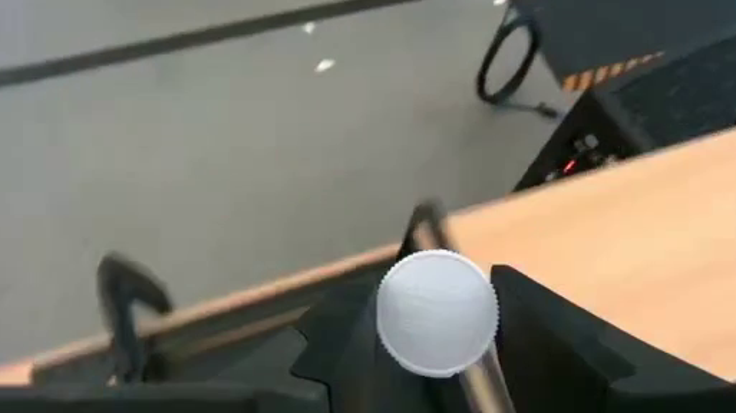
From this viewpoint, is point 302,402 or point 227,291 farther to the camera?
point 227,291

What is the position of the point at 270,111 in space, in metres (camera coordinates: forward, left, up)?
(1.442, 0.298, 0.293)

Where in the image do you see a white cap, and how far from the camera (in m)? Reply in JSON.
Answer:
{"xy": [436, 311], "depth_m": 0.094}

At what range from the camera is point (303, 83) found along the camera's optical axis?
4.862 ft

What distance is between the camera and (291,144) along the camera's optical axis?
140.0 centimetres

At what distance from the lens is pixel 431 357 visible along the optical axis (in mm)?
93

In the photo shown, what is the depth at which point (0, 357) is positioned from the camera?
46.13 inches

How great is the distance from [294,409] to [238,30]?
1.682 m

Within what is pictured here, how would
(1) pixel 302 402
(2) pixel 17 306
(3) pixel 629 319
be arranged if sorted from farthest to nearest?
(2) pixel 17 306 → (3) pixel 629 319 → (1) pixel 302 402

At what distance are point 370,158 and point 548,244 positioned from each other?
1.123m

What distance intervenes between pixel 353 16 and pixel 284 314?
139.4 cm

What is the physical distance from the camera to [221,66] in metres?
1.503

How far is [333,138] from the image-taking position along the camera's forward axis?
1.409 metres

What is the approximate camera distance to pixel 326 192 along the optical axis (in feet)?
4.404

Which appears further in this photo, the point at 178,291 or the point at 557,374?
the point at 178,291

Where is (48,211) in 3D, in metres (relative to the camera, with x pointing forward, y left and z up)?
(1.317, 0.878, -0.014)

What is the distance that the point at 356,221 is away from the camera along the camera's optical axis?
1.311m

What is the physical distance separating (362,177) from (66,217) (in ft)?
2.684
